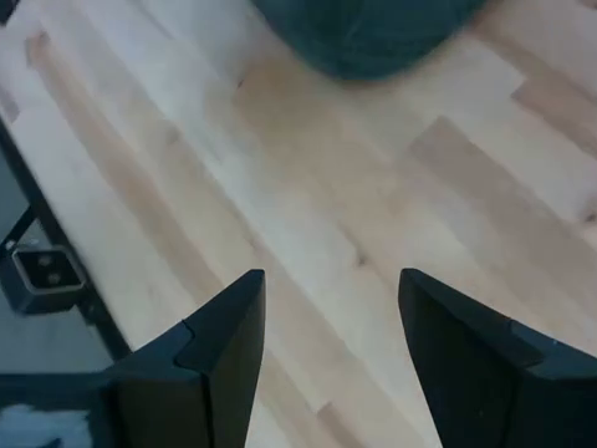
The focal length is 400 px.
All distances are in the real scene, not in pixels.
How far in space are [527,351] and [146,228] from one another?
29.5 centimetres

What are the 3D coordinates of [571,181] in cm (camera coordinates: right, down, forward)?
(13.9, -2.2, 20.3)

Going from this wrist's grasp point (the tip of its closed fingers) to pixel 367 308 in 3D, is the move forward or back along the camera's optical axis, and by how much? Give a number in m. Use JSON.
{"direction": "forward", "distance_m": 0.131}

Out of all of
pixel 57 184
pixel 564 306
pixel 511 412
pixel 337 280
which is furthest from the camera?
pixel 57 184

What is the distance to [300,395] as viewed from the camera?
25.2 centimetres

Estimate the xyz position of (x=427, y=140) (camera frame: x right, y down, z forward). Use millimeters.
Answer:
(75, -49, 234)

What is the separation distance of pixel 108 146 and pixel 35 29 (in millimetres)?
168

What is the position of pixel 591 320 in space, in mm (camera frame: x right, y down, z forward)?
(143, 47, 195)

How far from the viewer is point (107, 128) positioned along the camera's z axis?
1.119 ft

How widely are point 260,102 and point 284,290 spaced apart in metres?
0.130

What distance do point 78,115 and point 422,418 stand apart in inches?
14.12

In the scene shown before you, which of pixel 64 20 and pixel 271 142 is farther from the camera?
pixel 64 20

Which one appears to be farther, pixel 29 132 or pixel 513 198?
pixel 29 132

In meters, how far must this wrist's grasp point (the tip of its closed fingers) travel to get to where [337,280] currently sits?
0.141

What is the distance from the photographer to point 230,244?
0.925 ft

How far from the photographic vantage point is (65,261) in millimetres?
324

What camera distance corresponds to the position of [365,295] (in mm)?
241

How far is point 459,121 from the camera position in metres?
0.228

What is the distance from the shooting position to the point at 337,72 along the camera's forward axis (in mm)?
251

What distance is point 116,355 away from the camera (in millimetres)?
315

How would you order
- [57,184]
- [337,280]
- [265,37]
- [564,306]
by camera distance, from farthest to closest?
1. [57,184]
2. [265,37]
3. [337,280]
4. [564,306]

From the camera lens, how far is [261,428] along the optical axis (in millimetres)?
260

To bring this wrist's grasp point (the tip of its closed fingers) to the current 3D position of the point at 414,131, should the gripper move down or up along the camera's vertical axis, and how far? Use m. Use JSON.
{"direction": "up", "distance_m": 0.073}

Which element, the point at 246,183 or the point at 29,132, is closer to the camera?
the point at 246,183

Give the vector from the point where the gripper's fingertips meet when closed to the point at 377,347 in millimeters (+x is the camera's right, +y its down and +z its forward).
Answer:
(34, 54, 126)

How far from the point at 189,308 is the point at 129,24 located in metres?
0.243

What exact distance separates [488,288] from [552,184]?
0.206 ft
